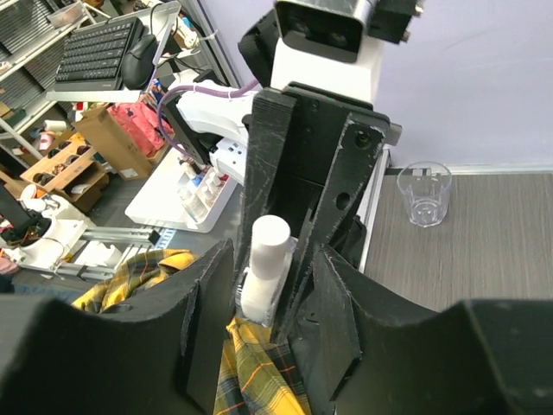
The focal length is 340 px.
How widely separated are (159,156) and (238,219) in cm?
225.5

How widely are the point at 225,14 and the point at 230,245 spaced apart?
609mm

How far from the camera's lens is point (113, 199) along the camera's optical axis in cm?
262.5

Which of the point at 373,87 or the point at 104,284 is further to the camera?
the point at 104,284

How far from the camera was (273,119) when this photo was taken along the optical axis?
17.4 centimetres

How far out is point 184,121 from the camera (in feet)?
1.606

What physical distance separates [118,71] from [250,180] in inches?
22.03

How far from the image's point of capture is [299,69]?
18.5 cm

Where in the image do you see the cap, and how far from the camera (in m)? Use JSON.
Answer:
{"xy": [269, 244], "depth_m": 0.139}

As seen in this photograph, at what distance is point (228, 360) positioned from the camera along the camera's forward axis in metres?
0.491

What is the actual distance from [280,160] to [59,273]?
88.8cm

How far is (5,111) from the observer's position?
10.084 ft

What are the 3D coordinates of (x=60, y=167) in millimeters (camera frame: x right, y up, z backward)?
(-1622, 296, -2497)

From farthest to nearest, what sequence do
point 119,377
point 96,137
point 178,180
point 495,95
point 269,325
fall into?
point 96,137, point 178,180, point 495,95, point 269,325, point 119,377

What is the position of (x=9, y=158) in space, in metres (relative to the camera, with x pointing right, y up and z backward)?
(-2.561, 0.463, -3.200)

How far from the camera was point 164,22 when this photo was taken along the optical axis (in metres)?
0.587

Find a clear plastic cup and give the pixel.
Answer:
(424, 192)

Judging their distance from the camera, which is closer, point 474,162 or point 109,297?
point 109,297

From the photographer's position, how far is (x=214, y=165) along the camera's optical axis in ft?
1.774
